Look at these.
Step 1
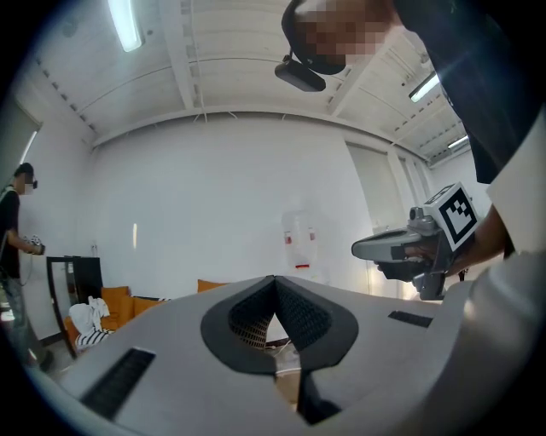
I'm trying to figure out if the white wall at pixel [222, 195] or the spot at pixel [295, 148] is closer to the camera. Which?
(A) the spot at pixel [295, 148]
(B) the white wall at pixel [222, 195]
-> (B)
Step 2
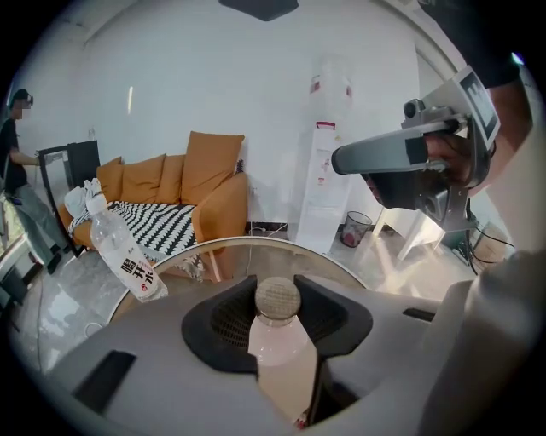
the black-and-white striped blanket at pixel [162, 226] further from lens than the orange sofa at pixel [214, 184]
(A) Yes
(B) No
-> (B)
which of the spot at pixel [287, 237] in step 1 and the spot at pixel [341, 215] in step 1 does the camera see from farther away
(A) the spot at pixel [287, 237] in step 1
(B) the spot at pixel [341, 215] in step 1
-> (B)
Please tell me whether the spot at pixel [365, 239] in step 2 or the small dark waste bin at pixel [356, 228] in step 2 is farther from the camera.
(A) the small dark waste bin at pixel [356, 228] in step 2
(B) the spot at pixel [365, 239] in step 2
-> (B)
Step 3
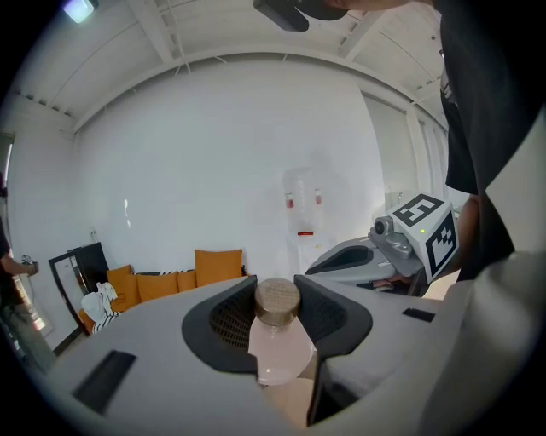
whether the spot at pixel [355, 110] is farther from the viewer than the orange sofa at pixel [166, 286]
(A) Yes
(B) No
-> (A)
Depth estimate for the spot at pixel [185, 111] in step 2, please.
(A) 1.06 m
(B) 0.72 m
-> (B)
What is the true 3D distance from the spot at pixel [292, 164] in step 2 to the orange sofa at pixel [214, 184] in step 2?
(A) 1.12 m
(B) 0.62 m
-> (B)
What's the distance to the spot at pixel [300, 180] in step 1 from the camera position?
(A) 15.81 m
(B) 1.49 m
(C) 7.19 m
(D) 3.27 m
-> (B)
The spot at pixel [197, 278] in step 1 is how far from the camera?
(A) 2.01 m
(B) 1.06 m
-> (B)
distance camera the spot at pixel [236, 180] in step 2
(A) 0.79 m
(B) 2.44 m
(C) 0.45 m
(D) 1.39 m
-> (A)
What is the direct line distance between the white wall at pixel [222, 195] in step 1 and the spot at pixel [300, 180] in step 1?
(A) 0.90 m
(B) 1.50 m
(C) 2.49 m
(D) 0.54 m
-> (A)
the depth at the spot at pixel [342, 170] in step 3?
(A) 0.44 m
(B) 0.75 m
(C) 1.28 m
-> (C)
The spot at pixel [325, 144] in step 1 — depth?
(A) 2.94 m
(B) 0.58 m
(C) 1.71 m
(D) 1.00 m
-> (C)
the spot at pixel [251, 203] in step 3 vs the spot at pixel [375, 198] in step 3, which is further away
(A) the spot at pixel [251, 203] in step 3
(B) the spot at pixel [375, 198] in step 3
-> (B)
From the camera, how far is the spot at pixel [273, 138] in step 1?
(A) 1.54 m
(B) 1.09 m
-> (A)
